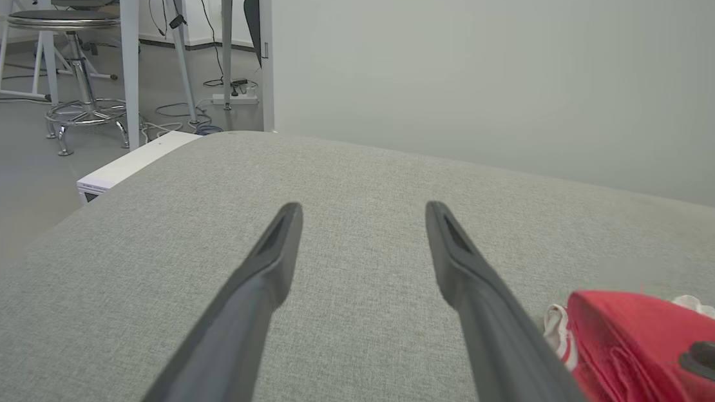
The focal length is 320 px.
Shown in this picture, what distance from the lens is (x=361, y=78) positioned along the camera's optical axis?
2.334ft

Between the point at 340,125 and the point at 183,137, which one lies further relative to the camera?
the point at 183,137

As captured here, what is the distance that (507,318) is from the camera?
6.7 centimetres

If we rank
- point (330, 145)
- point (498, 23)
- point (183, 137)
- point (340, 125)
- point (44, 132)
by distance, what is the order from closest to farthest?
point (330, 145) < point (498, 23) < point (340, 125) < point (183, 137) < point (44, 132)

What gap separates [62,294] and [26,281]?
41 millimetres

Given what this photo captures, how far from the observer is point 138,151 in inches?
32.46

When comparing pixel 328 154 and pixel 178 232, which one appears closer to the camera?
pixel 178 232

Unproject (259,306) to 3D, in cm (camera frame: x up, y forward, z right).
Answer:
(-2.4, 7.2, -2.3)

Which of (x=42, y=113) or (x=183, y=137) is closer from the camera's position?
(x=183, y=137)

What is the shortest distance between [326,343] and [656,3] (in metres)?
0.772

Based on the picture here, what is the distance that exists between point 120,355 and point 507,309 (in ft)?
0.797

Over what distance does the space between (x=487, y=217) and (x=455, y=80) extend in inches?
16.46

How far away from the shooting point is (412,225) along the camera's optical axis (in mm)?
336

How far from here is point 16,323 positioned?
207 millimetres

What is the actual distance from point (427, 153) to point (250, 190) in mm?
511

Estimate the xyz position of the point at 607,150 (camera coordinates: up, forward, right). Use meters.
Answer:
(0.110, 0.672, 0.543)

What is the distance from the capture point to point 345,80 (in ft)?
2.372

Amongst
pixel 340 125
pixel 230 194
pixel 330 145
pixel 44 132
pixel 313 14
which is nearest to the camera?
pixel 230 194

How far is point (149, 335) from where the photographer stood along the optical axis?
213mm

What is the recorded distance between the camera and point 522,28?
0.591m

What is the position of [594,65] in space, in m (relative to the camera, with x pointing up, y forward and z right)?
(0.264, 0.595, 0.463)

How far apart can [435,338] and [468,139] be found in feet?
1.930

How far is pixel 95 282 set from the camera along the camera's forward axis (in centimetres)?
24.2
